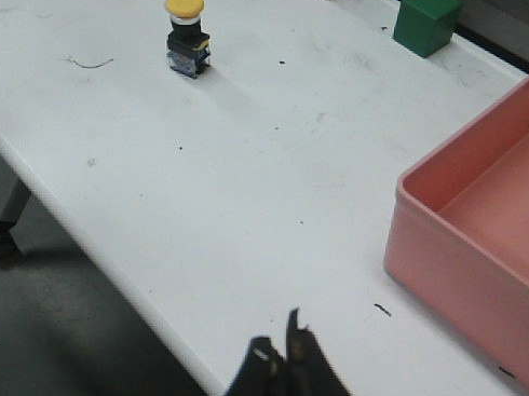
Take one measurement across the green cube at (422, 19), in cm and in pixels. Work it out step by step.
Actual size ≈ 6.4 cm
Endpoints: (399, 10), (452, 31)
Apparent size = √((452 - 399)² + (31 - 10)²) = 57 px
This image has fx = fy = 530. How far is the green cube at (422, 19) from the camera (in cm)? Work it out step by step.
Depth = focal length · actual size / apparent size = 530 · 6.4 / 57 = 59.5 cm
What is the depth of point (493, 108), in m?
0.401
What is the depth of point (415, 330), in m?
0.404
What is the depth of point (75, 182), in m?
0.469
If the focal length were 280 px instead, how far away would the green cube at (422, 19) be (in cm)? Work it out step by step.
Depth = focal length · actual size / apparent size = 280 · 6.4 / 57 = 31.4 cm
